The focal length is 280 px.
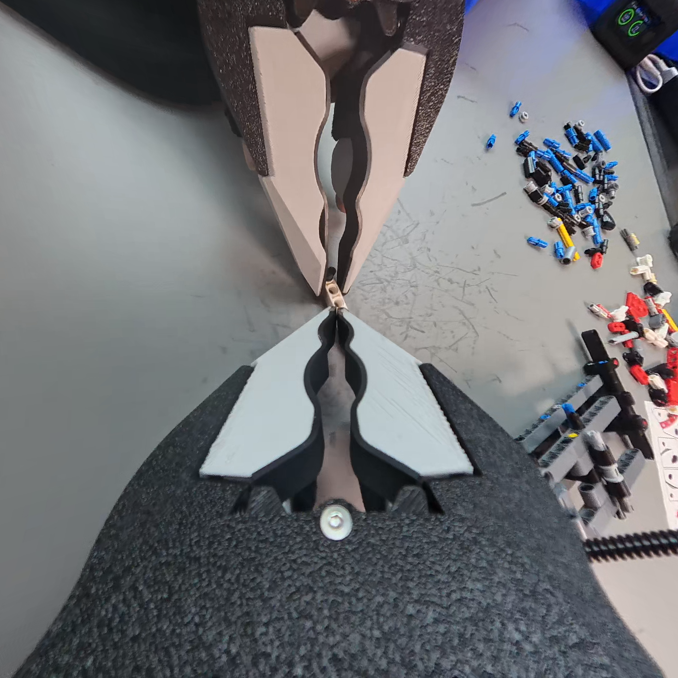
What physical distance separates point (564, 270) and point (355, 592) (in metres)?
0.290

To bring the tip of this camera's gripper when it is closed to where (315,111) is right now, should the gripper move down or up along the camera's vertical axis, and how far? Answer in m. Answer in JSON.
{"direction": "up", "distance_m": 0.070}

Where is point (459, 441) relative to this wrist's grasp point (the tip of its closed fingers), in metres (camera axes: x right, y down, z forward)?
(0.030, 0.040, -0.082)

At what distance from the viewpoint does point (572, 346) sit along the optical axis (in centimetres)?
22.6

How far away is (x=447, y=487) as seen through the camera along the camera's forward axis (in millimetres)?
61

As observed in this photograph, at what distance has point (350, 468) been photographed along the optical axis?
149 millimetres

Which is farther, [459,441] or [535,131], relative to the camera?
[535,131]

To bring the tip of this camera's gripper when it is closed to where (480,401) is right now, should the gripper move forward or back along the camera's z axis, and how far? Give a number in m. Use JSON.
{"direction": "forward", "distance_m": 0.033}

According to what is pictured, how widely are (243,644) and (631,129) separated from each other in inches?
21.64

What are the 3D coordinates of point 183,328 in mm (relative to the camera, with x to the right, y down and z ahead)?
(-75, -5, 137)

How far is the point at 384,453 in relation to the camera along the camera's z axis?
0.068 metres

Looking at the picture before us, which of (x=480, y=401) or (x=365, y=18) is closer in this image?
(x=365, y=18)

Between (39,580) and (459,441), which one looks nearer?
(459,441)

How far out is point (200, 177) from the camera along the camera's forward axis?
0.155 m

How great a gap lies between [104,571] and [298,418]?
0.044 meters

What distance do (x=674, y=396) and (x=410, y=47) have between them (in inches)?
13.12

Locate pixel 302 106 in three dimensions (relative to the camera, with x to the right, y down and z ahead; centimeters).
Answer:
(-1.3, -8.5, 10.4)

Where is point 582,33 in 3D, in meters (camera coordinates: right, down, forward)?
(0.297, -0.373, 0.347)

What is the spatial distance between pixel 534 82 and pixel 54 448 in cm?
46.8

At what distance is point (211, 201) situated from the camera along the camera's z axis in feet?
0.506

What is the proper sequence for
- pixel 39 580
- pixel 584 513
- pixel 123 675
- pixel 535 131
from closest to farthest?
pixel 123 675 < pixel 39 580 < pixel 584 513 < pixel 535 131

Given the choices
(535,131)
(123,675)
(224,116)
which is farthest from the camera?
(535,131)

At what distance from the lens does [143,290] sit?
0.135 meters

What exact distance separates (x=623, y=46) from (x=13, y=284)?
0.632m

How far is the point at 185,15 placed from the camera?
150 millimetres

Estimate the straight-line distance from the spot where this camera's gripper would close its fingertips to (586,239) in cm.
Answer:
26.2

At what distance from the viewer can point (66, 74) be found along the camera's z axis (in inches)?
5.62
